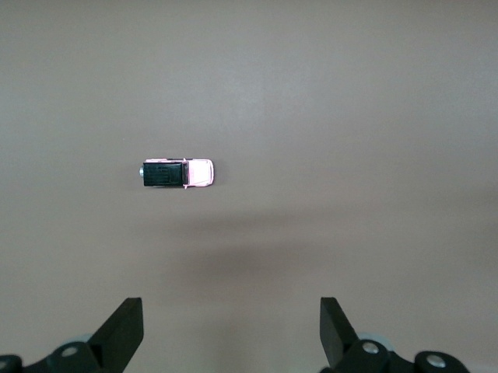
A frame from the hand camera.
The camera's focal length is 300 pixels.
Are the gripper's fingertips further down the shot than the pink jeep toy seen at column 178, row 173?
Yes.
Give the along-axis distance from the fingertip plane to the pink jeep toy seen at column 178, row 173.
15.7 inches forward.
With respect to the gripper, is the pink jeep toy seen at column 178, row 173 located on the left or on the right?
Left, that's it.
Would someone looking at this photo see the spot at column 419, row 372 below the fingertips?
Yes.
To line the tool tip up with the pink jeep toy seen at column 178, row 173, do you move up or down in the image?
Camera frame says up.
